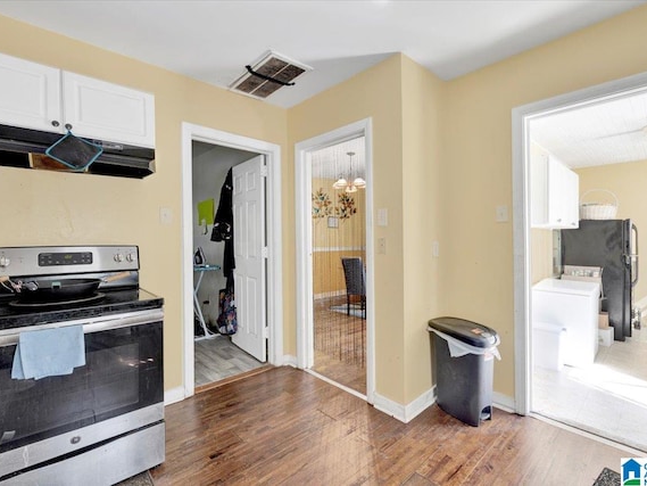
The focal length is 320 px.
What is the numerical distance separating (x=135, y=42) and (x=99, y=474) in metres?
2.46

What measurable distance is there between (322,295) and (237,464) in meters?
2.21

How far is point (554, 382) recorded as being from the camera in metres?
2.63

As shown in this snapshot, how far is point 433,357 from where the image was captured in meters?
2.45

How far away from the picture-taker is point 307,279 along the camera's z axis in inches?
119

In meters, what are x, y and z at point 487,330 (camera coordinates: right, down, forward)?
(1.11, 0.59, 2.17)

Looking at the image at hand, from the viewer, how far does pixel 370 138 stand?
2374mm

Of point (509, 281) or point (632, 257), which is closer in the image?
point (509, 281)

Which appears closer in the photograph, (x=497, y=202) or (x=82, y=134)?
(x=82, y=134)

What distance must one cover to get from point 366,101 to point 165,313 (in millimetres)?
2177

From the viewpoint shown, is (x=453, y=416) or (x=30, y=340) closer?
(x=30, y=340)

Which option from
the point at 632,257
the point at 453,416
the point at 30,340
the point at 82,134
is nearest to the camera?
the point at 30,340

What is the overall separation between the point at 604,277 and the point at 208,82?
13.4ft

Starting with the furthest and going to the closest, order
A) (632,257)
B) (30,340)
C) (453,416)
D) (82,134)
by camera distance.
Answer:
(632,257), (453,416), (82,134), (30,340)

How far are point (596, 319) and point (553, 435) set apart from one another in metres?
1.63

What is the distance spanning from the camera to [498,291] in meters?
2.31

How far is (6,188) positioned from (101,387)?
127 cm

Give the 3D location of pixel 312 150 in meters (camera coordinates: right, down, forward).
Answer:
(-0.10, -0.84, 2.96)

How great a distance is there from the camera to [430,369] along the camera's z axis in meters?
2.42

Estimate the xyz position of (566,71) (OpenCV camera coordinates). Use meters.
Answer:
(1.51, -1.06, 1.98)

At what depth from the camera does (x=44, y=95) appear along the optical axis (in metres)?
1.72

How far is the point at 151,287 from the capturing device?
235 cm

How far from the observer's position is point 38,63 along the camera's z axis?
70.4 inches
